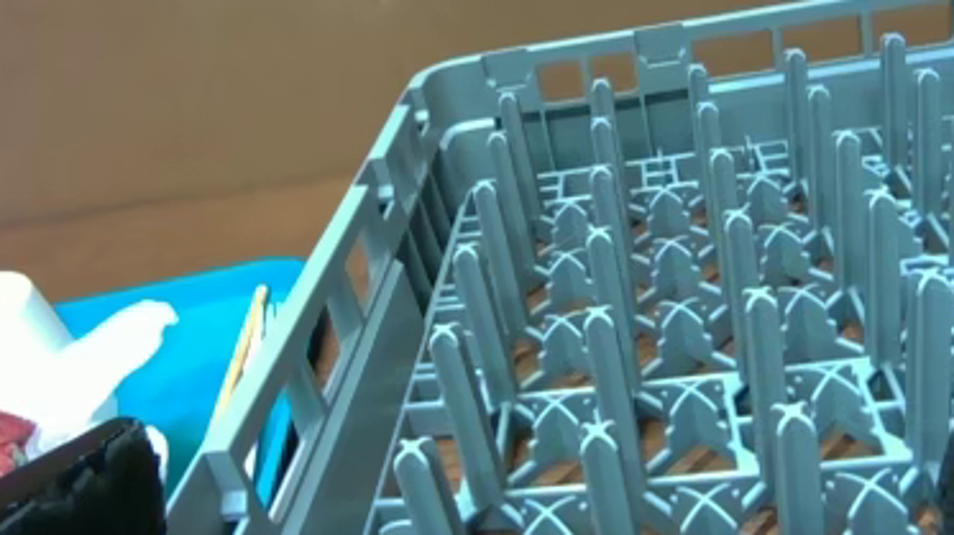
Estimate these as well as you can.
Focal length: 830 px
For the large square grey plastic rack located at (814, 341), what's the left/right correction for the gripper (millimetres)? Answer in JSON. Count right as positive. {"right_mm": 109}
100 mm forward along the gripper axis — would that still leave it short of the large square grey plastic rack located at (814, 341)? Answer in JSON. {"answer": true}
